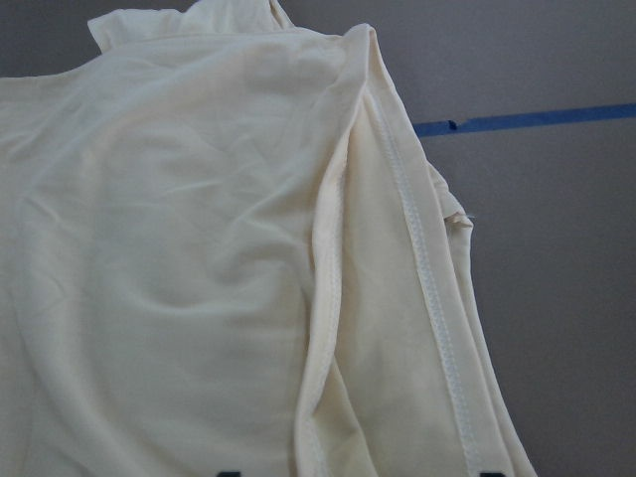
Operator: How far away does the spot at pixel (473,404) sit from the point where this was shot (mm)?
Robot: Around 217 millimetres.
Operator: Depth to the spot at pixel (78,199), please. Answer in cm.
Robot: Around 26.8 centimetres.
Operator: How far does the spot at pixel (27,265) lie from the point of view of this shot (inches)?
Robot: Around 10.4 inches.
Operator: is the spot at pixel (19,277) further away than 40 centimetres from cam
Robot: No.
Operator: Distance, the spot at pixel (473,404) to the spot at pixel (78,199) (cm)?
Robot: Around 24.2 centimetres.
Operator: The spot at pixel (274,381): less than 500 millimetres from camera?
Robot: Yes.
